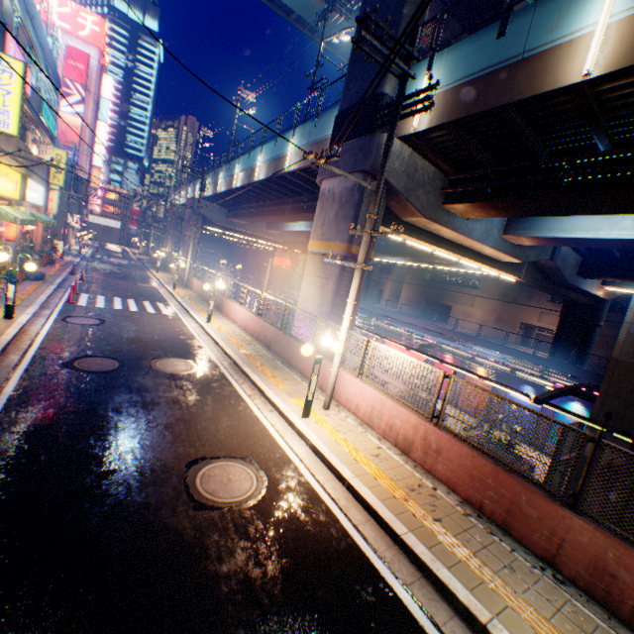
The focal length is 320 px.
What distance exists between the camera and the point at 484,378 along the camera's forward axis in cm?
1530

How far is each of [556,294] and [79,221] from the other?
59173 mm

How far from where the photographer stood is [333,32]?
25938 mm

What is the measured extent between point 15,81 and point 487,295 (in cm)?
5440

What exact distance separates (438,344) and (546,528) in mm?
16713

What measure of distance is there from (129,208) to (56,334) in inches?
3040

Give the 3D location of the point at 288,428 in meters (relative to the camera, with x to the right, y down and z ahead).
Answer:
(-0.70, 2.78, 7.90)

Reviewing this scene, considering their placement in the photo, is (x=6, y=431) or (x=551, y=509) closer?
(x=551, y=509)

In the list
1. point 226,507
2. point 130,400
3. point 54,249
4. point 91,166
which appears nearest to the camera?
point 226,507

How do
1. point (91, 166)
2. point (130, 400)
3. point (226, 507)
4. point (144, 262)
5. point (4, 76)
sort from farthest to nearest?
point (91, 166)
point (144, 262)
point (4, 76)
point (130, 400)
point (226, 507)

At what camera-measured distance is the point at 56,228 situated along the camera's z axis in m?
32.8

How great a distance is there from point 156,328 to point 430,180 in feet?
44.3

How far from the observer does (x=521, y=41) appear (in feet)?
28.0

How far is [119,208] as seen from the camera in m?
73.8

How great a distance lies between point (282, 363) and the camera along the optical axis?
1237 cm

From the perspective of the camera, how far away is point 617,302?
3756 cm

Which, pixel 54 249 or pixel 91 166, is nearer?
pixel 54 249

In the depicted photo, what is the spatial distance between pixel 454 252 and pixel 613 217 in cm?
652

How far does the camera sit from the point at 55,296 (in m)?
15.5

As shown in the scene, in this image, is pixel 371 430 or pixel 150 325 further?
pixel 150 325

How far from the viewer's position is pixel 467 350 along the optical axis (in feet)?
75.7

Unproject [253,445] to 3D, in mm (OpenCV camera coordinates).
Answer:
(-1387, 2784, 6879)

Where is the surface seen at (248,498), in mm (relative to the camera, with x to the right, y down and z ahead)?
(-1156, 3051, 5320)
